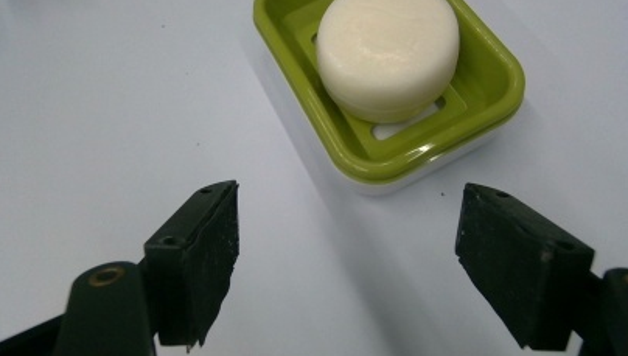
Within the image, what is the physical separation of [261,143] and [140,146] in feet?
0.25

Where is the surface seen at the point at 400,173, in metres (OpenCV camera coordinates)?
(0.036, -0.002, 0.143)

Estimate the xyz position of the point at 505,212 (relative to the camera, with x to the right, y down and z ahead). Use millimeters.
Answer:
(43, 8, 75)

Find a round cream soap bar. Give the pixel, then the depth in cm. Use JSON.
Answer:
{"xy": [387, 50], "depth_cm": 14.4}

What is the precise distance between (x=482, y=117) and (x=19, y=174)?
26.6cm

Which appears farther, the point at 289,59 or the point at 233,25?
the point at 233,25

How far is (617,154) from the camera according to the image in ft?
0.53

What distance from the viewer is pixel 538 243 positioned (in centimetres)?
6.7

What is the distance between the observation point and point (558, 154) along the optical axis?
0.543ft

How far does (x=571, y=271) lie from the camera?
0.07 meters

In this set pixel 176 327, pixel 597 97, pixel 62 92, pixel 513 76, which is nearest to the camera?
pixel 176 327

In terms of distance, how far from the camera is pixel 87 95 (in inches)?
8.75

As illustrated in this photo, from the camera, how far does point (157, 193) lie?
0.19m

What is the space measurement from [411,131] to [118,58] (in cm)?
19.9

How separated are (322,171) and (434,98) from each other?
66 millimetres

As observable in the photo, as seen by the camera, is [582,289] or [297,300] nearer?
[582,289]

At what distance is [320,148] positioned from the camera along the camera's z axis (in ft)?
0.61

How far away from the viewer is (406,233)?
16.5cm
